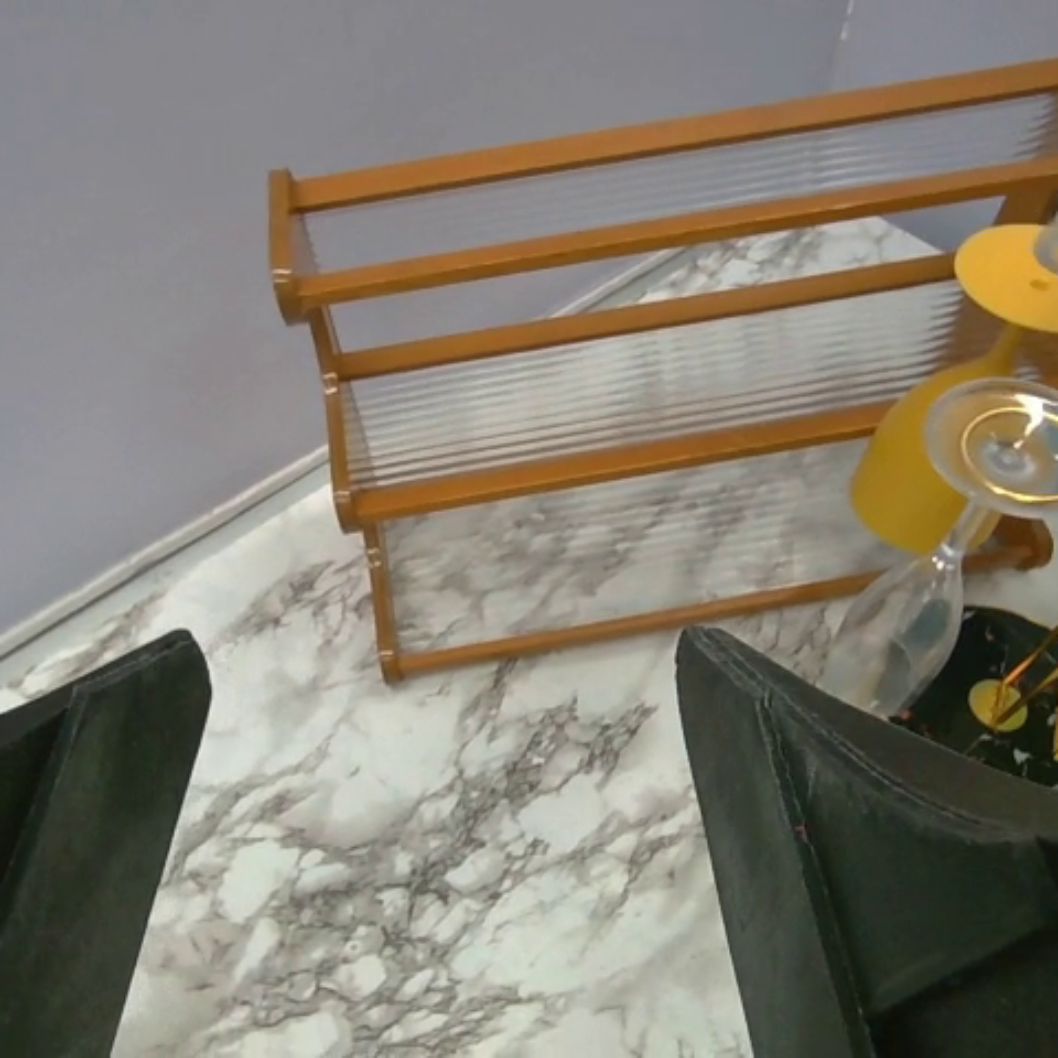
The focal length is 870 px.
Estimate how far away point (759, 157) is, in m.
0.494
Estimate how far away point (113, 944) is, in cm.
11.0
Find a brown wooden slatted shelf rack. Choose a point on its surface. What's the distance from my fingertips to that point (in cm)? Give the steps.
Where the fingertips would meet: at (439, 648), depth ≈ 14.9 cm
Brown wooden slatted shelf rack: at (653, 419), depth ≈ 57.1 cm
Forward = object depth - fingertip depth = 57.1 - 14.9 = 42.2 cm
Right of the fingertips ≈ 12.1 cm
Down from the fingertips ≈ -9.8 cm
Distance = √(forward² + right² + down²) = √(42.2² + 12.1² + (-9.8)²) = 45.0 cm
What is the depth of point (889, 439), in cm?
47.8
